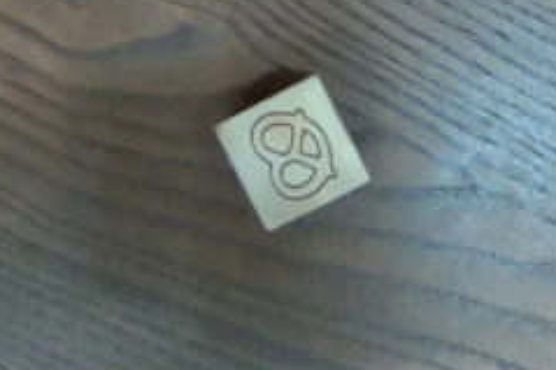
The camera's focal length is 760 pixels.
please estimate depth for the pale football-picture cube near 289,147
I need it in centimeters. Return JSON. -> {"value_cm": 19.0}
What does the pale football-picture cube near 289,147 measure across? I need it in centimeters. Return JSON. -> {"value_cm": 2.9}
